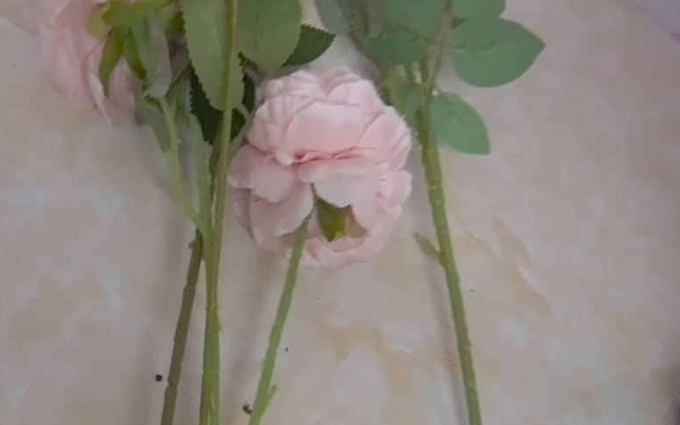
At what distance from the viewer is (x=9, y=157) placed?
0.201 meters

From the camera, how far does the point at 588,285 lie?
0.335 m

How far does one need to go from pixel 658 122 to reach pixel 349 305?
0.853ft

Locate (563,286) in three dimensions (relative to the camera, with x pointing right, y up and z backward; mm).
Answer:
(104, -36, -326)

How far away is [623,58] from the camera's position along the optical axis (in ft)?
1.423

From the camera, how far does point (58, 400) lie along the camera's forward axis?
0.177m

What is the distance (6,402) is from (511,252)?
0.793ft

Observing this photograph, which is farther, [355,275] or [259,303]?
[355,275]

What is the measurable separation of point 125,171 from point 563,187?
0.776ft

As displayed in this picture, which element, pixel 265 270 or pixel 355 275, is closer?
pixel 265 270

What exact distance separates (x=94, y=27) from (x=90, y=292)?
3.50 inches

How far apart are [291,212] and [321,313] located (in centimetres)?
4.6

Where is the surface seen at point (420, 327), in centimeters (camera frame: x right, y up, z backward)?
(3.2, -4.8, -27.0)

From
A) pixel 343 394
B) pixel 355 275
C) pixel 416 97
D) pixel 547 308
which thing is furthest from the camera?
pixel 547 308

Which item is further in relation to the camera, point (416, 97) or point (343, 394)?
point (416, 97)

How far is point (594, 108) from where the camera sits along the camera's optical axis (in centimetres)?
39.8

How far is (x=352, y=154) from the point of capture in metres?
0.229

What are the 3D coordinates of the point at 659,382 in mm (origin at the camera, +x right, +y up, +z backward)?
(150, -81, -332)

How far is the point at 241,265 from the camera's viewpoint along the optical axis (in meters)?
0.236

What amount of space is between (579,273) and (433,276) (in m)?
0.089

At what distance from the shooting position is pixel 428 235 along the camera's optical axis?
29.4 cm

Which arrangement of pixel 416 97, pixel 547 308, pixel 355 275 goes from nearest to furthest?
pixel 355 275, pixel 416 97, pixel 547 308

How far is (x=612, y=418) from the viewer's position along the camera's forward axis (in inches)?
12.05
